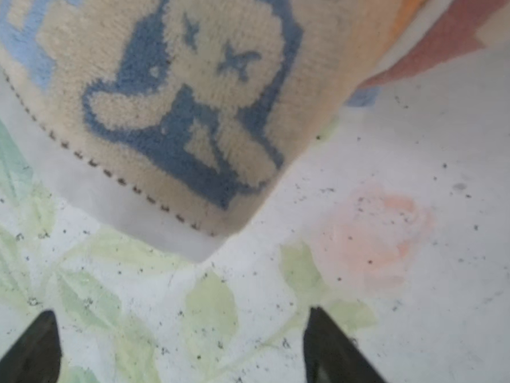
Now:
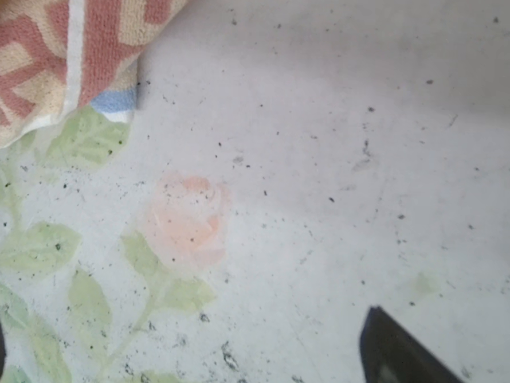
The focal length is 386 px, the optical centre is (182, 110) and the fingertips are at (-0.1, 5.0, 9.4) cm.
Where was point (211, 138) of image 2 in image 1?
[437, 158]
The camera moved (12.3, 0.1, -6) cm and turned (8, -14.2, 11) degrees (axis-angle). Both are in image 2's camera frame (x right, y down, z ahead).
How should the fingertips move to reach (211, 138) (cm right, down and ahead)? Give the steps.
Match in image 1: (437, 158)
Lens distortion: small
Without the rotation = (437, 158) rotated by (-8, 14.2, -11) degrees = (626, 158)
Parallax in x = 626 − 211 = 415 px
Pixels from centre = 626 − 182 = 444 px
Depth = (focal length × move right − pixels from centre × move ahead) ÷ parallax = (386 × 12.3 − 444 × (-6)) ÷ 415 = (4747.8 − (-2664)) ÷ 415 = 7411.8 ÷ 415 = 17.9 cm
Right of the camera = (x − centre x) × depth ÷ focal length = (211 − 182) × 17.9 ÷ 386 = 1.3 cm
Down from the camera = (y − centre y) × depth ÷ focal length = (138 − 110) × 17.9 ÷ 386 = 1.3 cm
Offset = (right, down, depth) − fingertips = (1.3, 1.3, 17.9) − (-0.1, 5.0, 9.4) = (1.4, -3.7, 8.5) cm
Is that point where the fingertips would close? no
